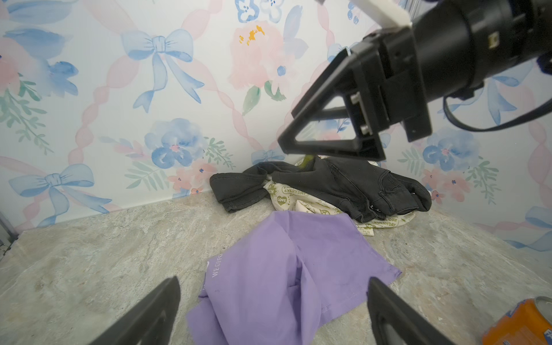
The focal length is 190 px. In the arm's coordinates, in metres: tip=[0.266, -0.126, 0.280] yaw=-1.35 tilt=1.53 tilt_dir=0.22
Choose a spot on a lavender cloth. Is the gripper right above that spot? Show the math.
Lavender cloth: pixel (288, 279)
Where the gripper would land: below the picture
Offset right in the picture ≈ 0.043 m
Offset up in the picture ≈ 0.152 m
Picture right, in the arm's axes = (cos(yaw), sin(yaw)) = (cos(-1.35), sin(-1.35)) = (0.219, -0.976)
Picture up, in the arm's axes = (-sin(yaw), cos(yaw)) = (0.976, 0.219)
Move = offset right × picture right + offset up × picture up = 0.043 × (0.219, -0.976) + 0.152 × (0.976, 0.219) = (0.158, -0.009) m
New position = tip + move = (0.266, -0.126) + (0.158, -0.009) = (0.424, -0.135) m
Length of the move = √(0.158² + (-0.009)²) = 0.158 m
Lined up (within 0.02 m)? 0.158 ≥ 0.02, so no
